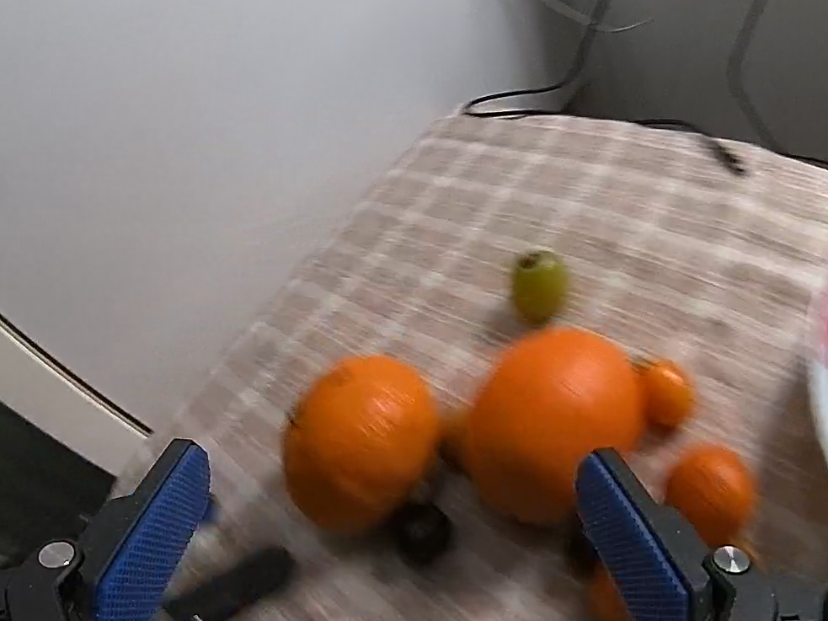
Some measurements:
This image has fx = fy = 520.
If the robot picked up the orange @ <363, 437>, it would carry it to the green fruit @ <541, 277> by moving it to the right in the frame.
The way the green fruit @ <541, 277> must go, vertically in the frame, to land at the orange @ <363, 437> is down.
